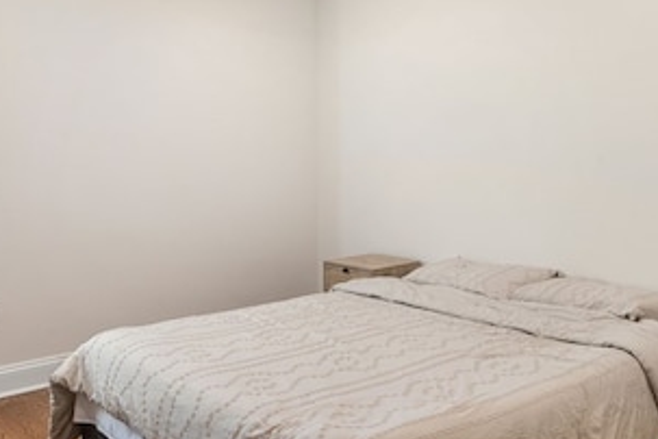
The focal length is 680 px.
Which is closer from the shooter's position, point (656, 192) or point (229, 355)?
point (229, 355)

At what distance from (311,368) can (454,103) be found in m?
2.10

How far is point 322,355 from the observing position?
2.45m

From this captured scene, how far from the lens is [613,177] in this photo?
3191mm

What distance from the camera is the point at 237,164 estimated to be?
14.3 feet

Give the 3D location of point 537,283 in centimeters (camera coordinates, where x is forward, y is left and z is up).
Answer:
(325, -99, -29)

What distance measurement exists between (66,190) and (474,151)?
2.23m

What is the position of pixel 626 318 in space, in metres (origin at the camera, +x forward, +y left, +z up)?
(2.76, -1.19, -0.39)

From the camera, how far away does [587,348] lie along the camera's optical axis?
2.49 metres

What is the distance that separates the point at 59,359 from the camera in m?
3.70

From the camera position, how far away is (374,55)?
4307 millimetres

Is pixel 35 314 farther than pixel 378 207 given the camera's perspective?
No

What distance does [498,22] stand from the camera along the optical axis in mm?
3607

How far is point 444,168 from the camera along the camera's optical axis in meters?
3.98

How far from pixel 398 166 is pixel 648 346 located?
6.77 feet

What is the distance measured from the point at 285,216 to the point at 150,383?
246 cm

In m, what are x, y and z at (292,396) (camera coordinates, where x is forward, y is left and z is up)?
(2.02, 0.11, -0.51)

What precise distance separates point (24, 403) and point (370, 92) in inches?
104

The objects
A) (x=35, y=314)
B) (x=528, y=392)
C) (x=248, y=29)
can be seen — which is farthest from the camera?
(x=248, y=29)

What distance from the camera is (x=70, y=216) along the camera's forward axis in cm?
365

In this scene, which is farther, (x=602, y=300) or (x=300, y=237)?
(x=300, y=237)

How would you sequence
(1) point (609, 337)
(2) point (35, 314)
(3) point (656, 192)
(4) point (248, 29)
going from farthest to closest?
1. (4) point (248, 29)
2. (2) point (35, 314)
3. (3) point (656, 192)
4. (1) point (609, 337)

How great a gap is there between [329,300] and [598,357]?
4.29 feet
